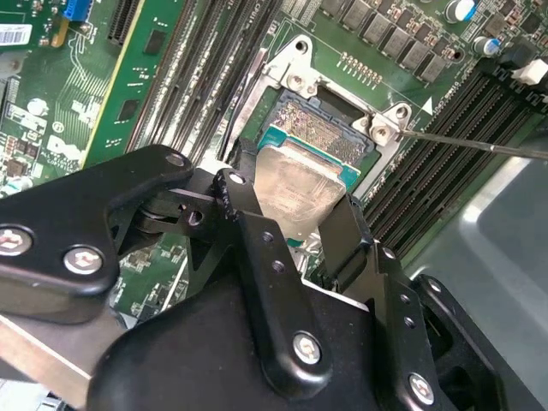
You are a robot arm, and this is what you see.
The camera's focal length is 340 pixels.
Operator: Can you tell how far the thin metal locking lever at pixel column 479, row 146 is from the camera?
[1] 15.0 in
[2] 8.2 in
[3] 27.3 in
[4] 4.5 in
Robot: 4
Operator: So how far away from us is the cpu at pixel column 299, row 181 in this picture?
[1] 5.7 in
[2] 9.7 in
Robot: 1
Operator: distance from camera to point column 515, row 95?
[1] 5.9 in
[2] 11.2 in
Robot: 1
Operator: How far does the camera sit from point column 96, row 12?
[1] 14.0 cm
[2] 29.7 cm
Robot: 1
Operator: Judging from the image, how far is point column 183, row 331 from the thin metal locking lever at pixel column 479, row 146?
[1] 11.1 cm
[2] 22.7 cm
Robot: 1
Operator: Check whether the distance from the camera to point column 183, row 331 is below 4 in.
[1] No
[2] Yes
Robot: 2
